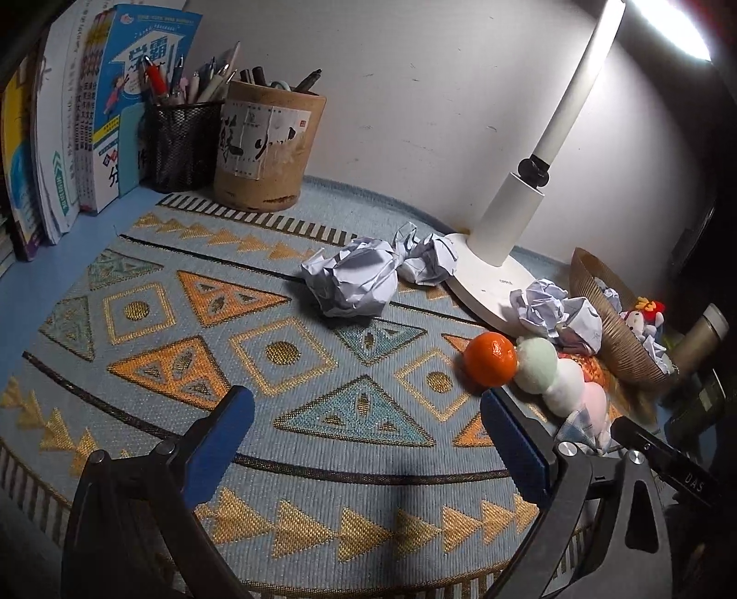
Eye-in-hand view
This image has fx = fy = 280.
Depth of the spot at (261, 355) from the viewer? I need it in millimetres.
=> Depth: 150 millimeters.
Say which is nearer to the lens: the spot at (409, 393) or the spot at (334, 448).
=> Should be the spot at (334, 448).
Could you tell me how far apart the spot at (334, 531) and the spot at (409, 393) really are? I need it in millimetres.
=> Looks like 92 millimeters.
What's the camera depth reading for the spot at (580, 419)? I need it in millimetres.
=> 159 millimeters.
Say the depth of the spot at (334, 531). I need it in millimetres.
=> The spot at (334, 531) sits about 96 millimeters away.
How far away from the viewer does the spot at (581, 306) sit? I need it in millimetres.
=> 226 millimeters, roughly.
i need the depth for the spot at (592, 233)
I need it in millimetres.
=> About 341 millimeters.
